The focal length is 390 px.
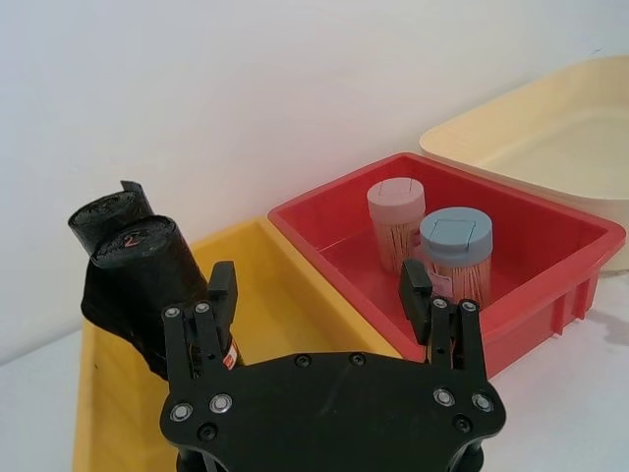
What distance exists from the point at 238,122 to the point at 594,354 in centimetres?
37.6

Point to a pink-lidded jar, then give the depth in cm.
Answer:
[395, 197], 33.5 cm

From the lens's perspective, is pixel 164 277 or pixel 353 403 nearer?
pixel 353 403

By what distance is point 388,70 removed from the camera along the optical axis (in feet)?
1.55

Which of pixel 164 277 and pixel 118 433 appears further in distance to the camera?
pixel 118 433

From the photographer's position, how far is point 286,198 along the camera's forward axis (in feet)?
1.57

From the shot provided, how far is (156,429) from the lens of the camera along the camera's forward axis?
0.938 feet

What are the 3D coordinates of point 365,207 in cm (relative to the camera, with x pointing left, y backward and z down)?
(-5.6, -43.3, -3.6)

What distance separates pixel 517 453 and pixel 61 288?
1.437 ft

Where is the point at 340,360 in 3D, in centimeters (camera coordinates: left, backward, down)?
(-0.7, -11.3, 3.5)

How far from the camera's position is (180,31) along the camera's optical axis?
363 millimetres

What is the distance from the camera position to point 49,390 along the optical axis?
1.173 feet

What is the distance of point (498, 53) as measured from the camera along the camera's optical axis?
1.759ft

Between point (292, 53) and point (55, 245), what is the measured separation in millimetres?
317

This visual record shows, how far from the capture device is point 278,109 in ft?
1.42

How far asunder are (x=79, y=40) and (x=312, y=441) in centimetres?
38.7

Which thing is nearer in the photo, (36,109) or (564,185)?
(36,109)

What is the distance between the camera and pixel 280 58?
0.41 meters

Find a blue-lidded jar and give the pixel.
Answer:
(457, 230)
